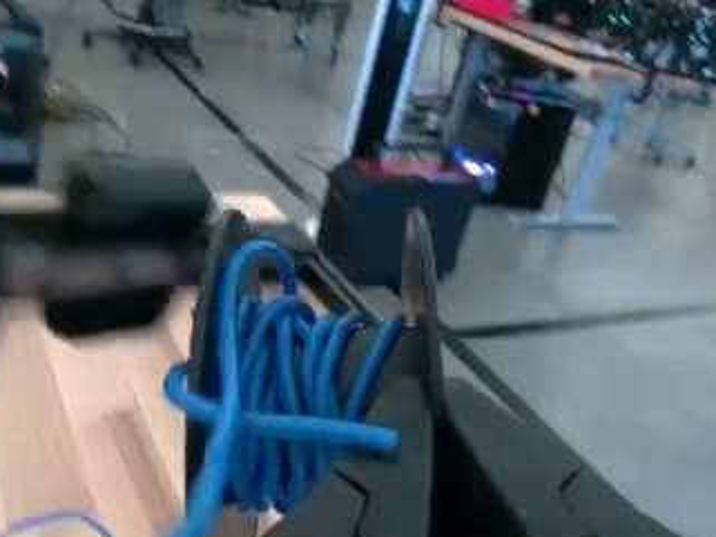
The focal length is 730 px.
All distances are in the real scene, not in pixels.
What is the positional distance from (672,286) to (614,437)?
1261mm

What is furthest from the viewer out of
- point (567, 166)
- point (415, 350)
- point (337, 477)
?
point (567, 166)

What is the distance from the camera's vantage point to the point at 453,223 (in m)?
2.423

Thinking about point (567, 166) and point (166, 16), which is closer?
point (567, 166)

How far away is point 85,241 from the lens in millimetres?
195

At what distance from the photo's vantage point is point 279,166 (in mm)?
3147

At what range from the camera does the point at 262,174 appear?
2.996 meters

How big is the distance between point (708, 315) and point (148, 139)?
237.2 cm

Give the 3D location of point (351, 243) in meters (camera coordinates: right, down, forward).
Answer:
(-0.021, -0.076, 2.246)

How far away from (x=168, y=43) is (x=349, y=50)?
4.061 ft

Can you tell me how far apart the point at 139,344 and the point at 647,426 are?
6.004 feet

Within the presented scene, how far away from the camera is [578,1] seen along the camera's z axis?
335.2cm

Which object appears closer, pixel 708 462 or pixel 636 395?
pixel 708 462

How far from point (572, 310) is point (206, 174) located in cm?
148.9

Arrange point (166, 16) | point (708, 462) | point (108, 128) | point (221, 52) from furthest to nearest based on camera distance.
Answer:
point (221, 52)
point (166, 16)
point (108, 128)
point (708, 462)

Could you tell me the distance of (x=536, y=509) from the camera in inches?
2.54

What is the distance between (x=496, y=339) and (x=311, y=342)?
7.143ft

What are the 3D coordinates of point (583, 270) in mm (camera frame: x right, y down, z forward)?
(909, 10, 2895)

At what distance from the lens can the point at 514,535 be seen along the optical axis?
6.5 centimetres

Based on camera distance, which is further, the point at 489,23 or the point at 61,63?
the point at 61,63

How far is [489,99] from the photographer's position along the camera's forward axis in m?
3.283

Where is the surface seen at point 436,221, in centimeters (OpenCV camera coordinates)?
(25.7, -15.3, 237.5)

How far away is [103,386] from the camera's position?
0.462m
